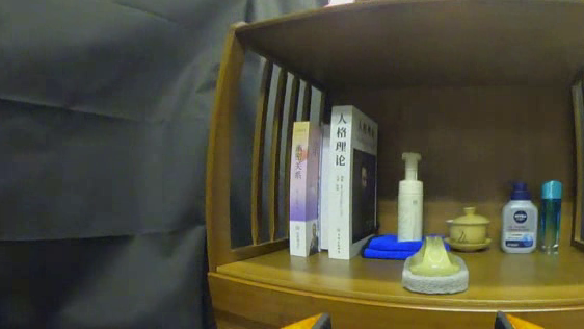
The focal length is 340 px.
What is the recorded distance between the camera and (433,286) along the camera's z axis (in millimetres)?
311

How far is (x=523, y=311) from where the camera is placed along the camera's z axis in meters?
0.240

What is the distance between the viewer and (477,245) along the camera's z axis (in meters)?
0.490

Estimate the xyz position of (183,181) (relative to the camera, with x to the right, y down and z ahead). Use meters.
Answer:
(-0.337, 0.052, 1.006)

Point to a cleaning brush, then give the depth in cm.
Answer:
(435,264), 32.0 cm

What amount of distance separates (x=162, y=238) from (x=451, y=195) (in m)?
0.792

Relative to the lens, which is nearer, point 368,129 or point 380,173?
point 368,129

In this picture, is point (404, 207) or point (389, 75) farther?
point (389, 75)

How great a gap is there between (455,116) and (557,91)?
0.229m

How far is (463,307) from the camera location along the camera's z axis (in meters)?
0.276

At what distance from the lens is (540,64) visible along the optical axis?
17.33 inches

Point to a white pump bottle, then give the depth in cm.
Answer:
[410, 198], 54.7 cm

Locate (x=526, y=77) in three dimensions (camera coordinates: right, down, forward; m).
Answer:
(0.422, -0.202, 0.511)

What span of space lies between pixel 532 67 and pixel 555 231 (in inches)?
13.34

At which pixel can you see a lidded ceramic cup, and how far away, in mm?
(470, 228), 495 mm

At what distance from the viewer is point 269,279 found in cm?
40.1

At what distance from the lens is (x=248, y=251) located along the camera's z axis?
51.1 centimetres

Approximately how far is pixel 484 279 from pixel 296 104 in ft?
1.565

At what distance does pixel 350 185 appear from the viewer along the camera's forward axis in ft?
1.698

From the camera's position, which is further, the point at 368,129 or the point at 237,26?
the point at 368,129

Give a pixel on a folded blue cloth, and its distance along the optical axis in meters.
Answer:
[392, 245], 0.498 meters

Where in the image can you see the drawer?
[371,328]
